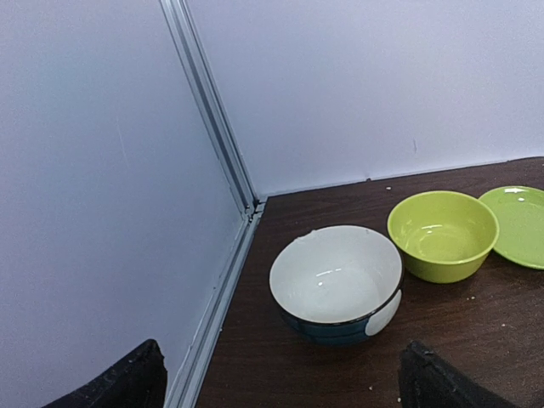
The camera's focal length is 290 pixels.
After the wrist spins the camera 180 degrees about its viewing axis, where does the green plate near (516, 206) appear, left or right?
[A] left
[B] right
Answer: [A] left
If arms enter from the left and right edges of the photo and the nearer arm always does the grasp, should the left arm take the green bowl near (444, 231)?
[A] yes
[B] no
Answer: [B] no
